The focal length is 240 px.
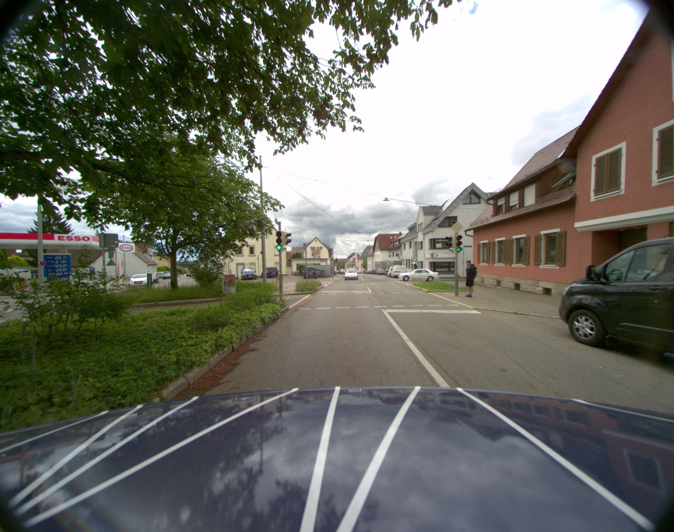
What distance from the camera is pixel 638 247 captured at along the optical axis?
8.33 meters

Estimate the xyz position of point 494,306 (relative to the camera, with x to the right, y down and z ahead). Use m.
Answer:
(6.01, 1.48, 9.12)

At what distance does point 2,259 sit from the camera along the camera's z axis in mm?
43524

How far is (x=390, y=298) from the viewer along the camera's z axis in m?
12.1

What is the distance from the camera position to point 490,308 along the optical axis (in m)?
8.98

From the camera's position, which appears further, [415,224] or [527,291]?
[415,224]

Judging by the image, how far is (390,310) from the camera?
28.2 ft

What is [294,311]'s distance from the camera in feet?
28.3

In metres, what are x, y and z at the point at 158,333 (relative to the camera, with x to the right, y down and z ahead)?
(-3.59, 1.30, 4.73)

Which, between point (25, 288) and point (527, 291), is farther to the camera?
point (527, 291)

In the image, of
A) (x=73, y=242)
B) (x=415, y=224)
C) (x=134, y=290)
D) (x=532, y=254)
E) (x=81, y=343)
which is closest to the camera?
(x=81, y=343)

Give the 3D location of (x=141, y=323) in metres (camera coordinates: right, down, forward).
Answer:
(-5.05, 1.40, 6.06)

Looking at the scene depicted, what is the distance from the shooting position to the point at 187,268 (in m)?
11.9

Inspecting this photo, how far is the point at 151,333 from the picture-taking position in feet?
16.1

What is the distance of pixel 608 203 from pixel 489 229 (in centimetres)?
855

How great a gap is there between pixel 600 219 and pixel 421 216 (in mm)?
27931

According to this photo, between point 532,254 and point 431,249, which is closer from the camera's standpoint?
point 532,254

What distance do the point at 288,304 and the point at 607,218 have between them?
1218 cm

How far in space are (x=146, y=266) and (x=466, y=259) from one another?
64.5 m

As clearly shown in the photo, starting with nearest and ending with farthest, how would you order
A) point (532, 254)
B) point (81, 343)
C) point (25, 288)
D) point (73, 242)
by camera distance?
point (25, 288), point (81, 343), point (532, 254), point (73, 242)

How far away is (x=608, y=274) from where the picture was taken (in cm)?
417

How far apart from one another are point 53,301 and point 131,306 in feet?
5.54

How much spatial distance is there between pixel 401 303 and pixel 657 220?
7963mm
